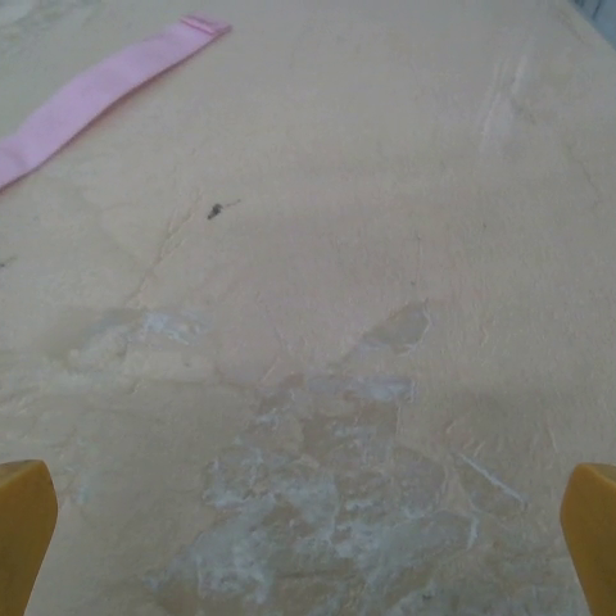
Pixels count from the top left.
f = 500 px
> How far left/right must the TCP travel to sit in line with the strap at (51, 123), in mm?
Left by 121 mm.
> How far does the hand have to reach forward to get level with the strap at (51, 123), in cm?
Roughly 17.6 cm.
